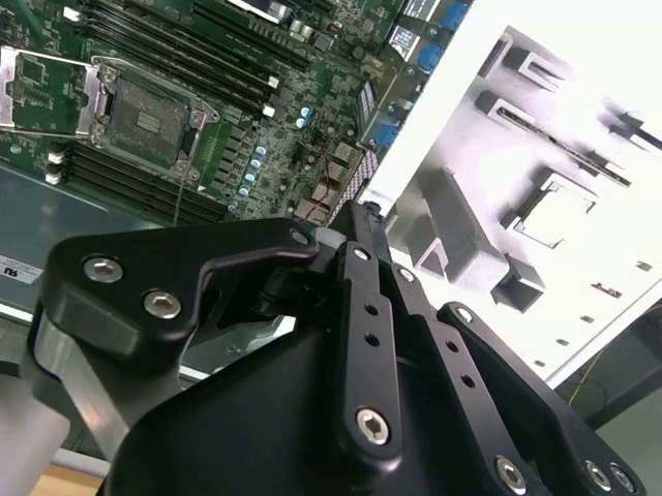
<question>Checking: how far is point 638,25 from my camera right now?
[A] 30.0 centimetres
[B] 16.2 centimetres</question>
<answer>[A]</answer>
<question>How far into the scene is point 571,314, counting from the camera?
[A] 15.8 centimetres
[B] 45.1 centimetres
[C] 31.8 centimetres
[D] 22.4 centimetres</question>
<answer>[B]</answer>
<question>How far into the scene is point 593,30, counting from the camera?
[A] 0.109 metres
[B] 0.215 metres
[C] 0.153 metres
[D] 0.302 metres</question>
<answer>[D]</answer>
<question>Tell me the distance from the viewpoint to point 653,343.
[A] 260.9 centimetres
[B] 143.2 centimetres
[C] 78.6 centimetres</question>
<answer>[B]</answer>
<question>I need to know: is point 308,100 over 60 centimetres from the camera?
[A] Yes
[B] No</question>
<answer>[B]</answer>
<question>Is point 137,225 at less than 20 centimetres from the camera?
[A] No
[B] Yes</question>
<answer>[A]</answer>
